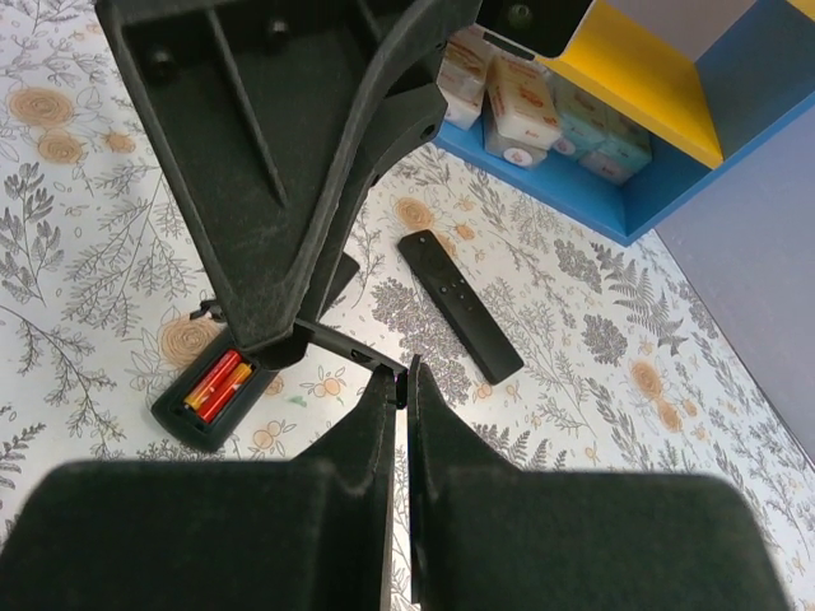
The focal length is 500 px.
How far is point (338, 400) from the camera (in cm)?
35.2
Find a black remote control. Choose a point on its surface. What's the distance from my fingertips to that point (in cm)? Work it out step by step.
Where the fingertips would meet: at (403, 375), depth ≈ 14.9 cm
Black remote control: at (490, 349), depth ≈ 42.0 cm
Forward = object depth - fingertip depth = 42.0 - 14.9 = 27.1 cm
Right of the fingertips ≈ 7.1 cm
Down from the fingertips ≈ 1.3 cm
Distance = √(forward² + right² + down²) = √(27.1² + 7.1² + 1.3²) = 28.0 cm
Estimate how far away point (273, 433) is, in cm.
32.2
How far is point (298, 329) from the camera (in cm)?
14.7
